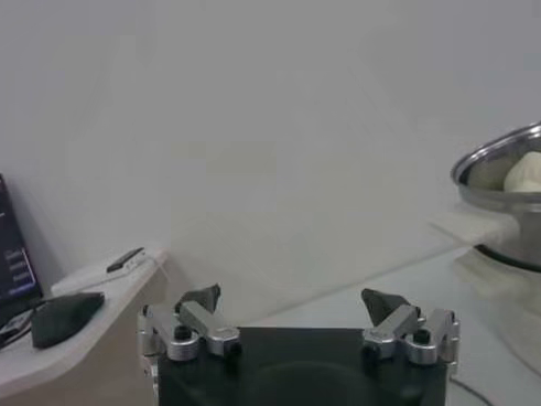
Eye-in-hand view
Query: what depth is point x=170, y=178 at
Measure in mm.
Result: I'd say 681 millimeters.
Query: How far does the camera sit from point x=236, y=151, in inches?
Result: It's 26.2 inches away.
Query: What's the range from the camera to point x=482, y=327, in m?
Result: Depth: 0.471 meters.
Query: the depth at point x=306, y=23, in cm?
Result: Looks like 61.7 centimeters.
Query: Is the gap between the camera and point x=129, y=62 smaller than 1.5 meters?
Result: Yes.
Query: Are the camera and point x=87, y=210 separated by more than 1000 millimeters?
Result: No.
